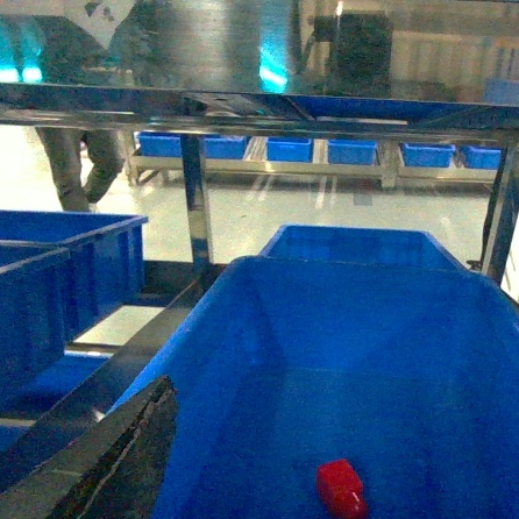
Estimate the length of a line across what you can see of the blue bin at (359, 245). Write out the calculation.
Real span: about 33.8 cm
Endpoints: (271, 239), (447, 251)
Span in pixels = sqrt((447 - 271)^2 + (251 - 239)^2) = 176 px
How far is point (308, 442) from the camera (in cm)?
53.5
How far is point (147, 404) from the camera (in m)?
0.088
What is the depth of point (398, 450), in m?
0.527
